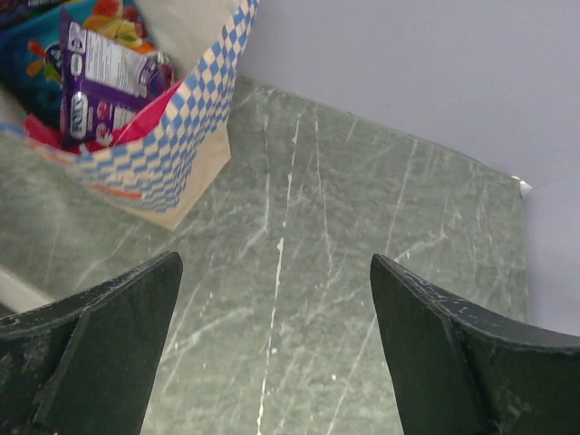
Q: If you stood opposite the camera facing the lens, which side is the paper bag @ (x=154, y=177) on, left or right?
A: right
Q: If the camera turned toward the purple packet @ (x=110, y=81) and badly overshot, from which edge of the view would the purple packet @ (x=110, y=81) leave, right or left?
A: right
